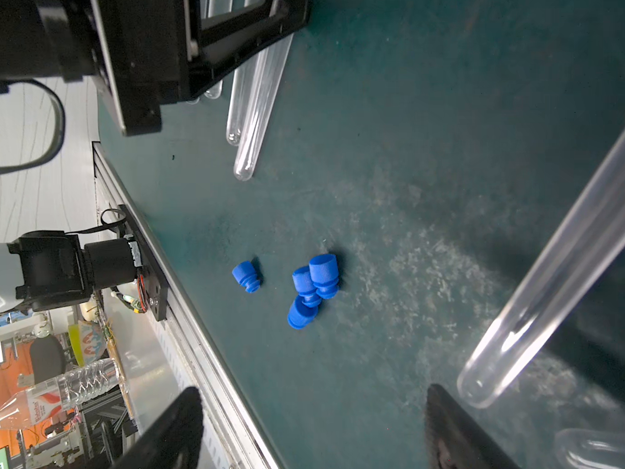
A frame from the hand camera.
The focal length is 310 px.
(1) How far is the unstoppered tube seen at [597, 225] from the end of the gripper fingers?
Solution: about 10.3 centimeters
